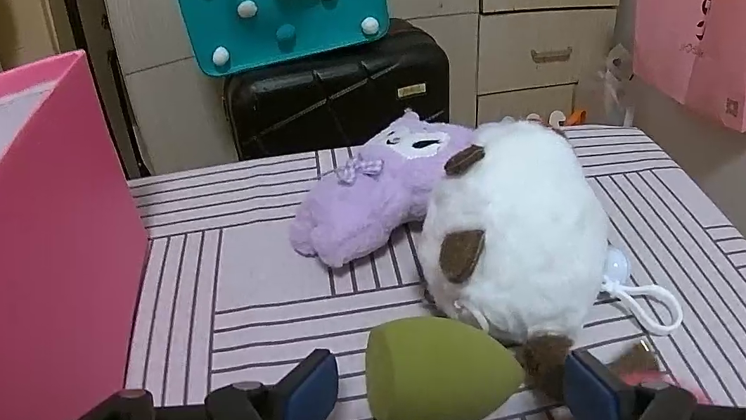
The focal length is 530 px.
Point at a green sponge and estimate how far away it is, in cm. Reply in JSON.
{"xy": [437, 383], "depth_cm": 16.3}
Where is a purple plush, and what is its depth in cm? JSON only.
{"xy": [368, 200], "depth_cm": 22.5}
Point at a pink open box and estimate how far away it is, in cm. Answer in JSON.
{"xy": [11, 252], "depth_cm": 11.3}
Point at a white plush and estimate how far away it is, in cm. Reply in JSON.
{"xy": [513, 239], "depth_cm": 17.3}
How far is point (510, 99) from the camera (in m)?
1.130
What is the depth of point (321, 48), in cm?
72.8
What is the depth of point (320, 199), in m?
0.229
